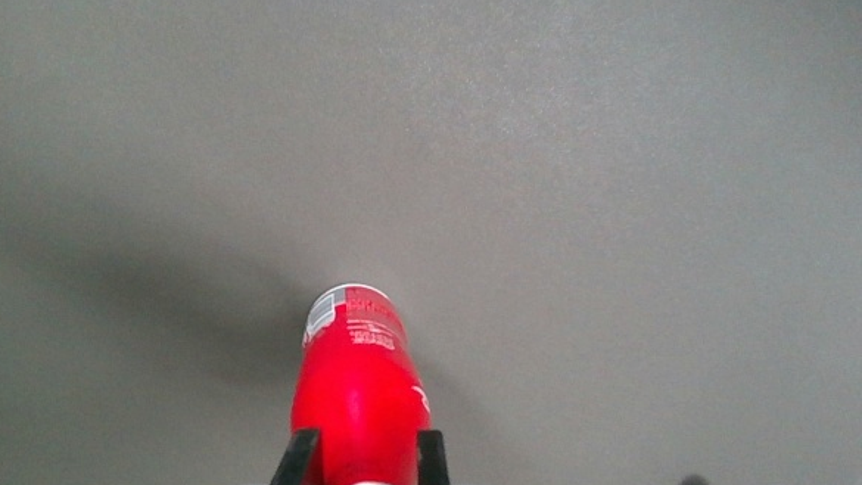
Q1. What's the distance from the claw tips to the bottle at x=354, y=384? Roughly is fine.
A1. 33 millimetres.

